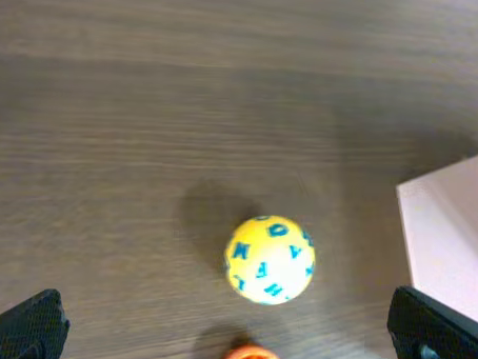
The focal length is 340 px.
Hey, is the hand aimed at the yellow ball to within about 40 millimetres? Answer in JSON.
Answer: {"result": false}
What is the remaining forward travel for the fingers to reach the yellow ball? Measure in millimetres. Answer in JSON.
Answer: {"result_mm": 114}
